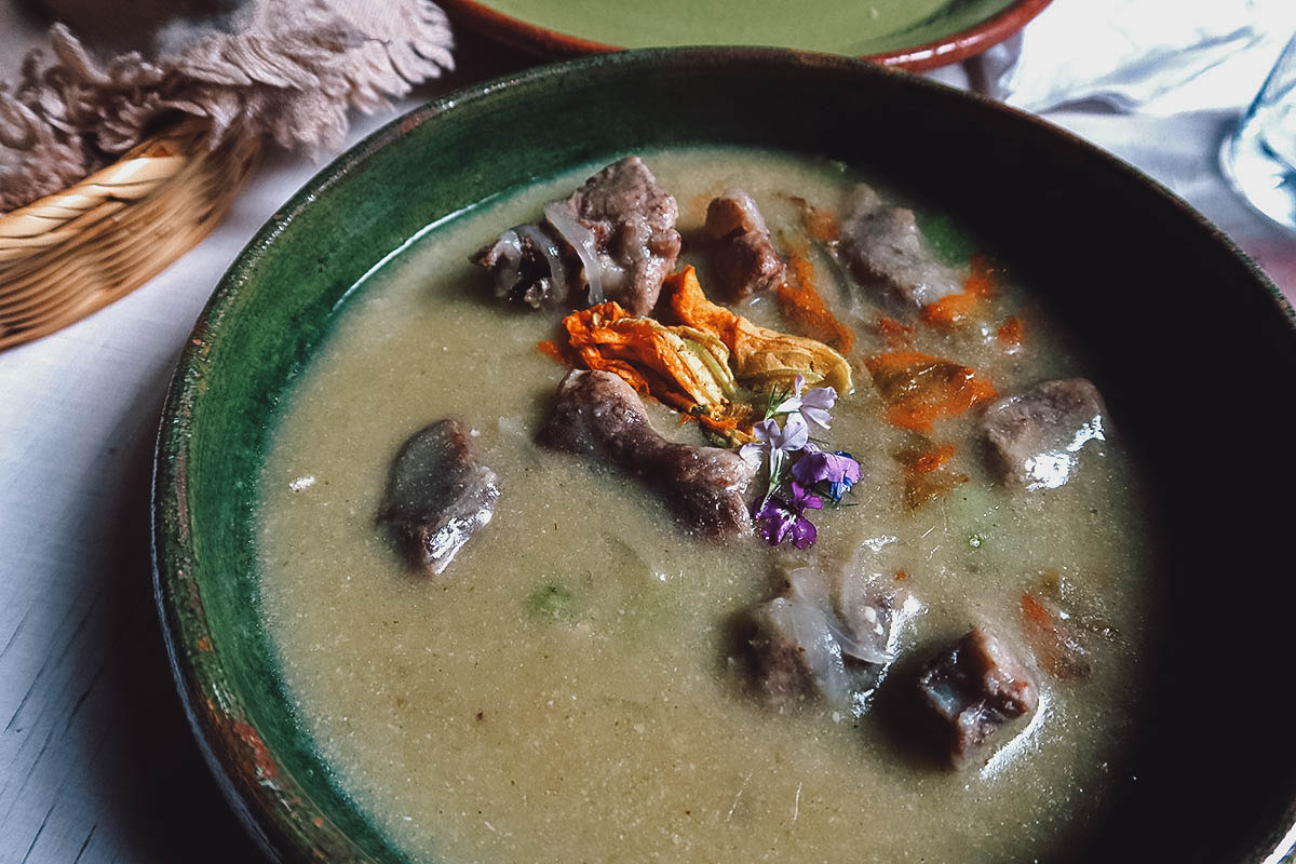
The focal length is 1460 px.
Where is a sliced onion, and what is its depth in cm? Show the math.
Location: (578, 245)
Edge pixels: (555, 201), (603, 298)
Span in pixels = sqrt((603 - 555)**2 + (298 - 201)**2) = 108 px
Actual span ~ 2.2 cm
Distance from the camera = focal length * actual span / span in pixels = 1460 * 2.2 / 108 = 29.7 cm
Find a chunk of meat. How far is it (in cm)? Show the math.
Location: (647, 453)
Edge pixels: (558, 393), (751, 517)
Span in pixels = sqrt((751 - 558)**2 + (517 - 393)**2) = 229 px
Actual span ~ 4.2 cm
Distance from the camera = focal length * actual span / span in pixels = 1460 * 4.2 / 229 = 26.8 cm
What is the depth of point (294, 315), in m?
0.29
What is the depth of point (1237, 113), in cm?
35.8
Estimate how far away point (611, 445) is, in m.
0.27
